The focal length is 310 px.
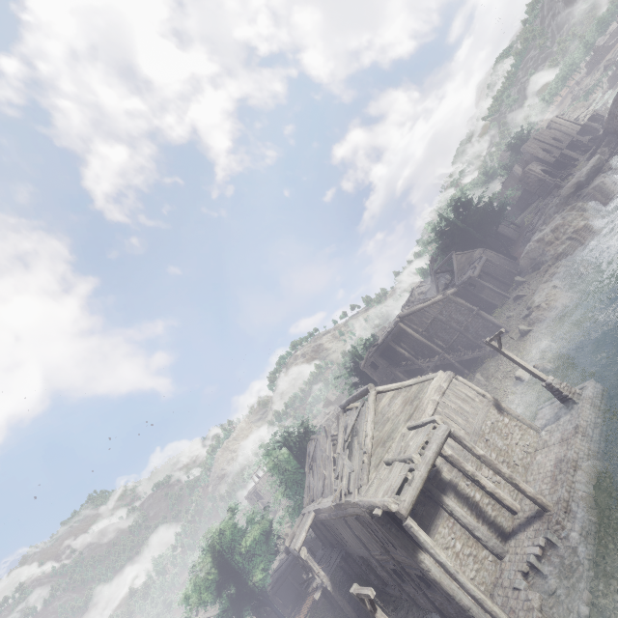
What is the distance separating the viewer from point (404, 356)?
35.1m

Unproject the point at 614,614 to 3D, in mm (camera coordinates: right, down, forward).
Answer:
(9412, 9412, 9516)

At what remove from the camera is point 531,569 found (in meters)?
11.8

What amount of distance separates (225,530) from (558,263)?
4318 cm

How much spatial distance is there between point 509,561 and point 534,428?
7307 millimetres

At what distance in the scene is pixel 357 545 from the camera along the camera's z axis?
17797 millimetres

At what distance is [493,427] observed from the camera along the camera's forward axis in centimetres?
1702

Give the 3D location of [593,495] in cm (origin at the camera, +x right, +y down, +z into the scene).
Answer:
(1176, 772, 1277)

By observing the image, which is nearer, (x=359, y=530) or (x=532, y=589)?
(x=532, y=589)

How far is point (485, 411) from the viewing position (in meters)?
17.5

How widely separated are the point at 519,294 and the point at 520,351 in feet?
31.1

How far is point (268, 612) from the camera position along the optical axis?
1447 inches

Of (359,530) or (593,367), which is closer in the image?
(359,530)

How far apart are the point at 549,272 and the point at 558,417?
21926 mm

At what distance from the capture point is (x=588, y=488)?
12.7 metres

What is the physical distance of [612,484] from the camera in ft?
40.6

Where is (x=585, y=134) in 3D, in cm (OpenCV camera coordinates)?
(6166, -3885, 6888)

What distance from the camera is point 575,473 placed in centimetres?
1305

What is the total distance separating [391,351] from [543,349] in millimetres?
14619

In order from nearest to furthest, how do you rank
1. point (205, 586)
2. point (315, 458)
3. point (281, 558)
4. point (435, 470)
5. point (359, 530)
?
1. point (435, 470)
2. point (359, 530)
3. point (315, 458)
4. point (205, 586)
5. point (281, 558)

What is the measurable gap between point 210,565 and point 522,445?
28263mm

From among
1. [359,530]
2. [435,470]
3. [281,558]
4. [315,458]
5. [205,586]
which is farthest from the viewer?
[281,558]
